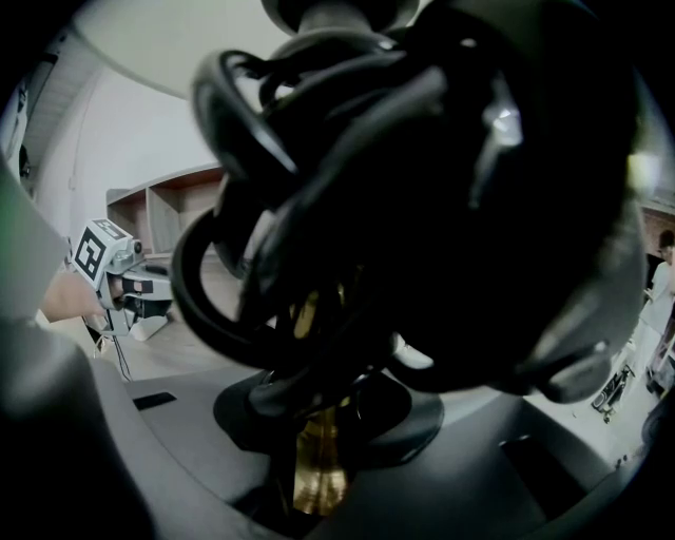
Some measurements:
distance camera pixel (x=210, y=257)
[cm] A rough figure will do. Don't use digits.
forty-seven centimetres
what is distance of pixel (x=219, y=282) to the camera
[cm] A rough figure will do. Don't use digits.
fifty-one centimetres
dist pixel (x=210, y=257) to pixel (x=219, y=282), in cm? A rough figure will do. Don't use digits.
ten centimetres
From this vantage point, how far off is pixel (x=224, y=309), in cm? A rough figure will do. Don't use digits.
fifty-four centimetres
